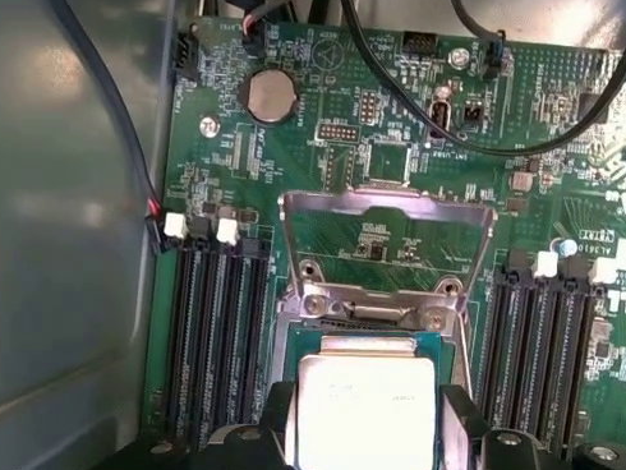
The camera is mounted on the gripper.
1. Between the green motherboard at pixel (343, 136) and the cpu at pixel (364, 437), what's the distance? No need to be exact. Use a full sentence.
The 3D distance between the green motherboard at pixel (343, 136) and the cpu at pixel (364, 437) comes to 0.11 meters.
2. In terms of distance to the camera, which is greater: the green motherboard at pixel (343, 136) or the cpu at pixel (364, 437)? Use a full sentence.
Between the green motherboard at pixel (343, 136) and the cpu at pixel (364, 437), the object deeper in the scene is the green motherboard.
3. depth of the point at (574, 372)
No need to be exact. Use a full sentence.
The camera sees the point at (574, 372) at a depth of 0.19 meters.
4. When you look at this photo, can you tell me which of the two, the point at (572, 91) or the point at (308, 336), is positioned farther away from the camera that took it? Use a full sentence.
Depth comparison of the point at (572, 91) and the point at (308, 336): the farther is the point at (572, 91).
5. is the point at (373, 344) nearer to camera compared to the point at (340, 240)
Yes
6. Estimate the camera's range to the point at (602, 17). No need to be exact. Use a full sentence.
The range from the camera to the point at (602, 17) is 0.20 meters.
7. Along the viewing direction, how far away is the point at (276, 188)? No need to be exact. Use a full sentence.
The camera sees the point at (276, 188) at a depth of 0.20 meters.
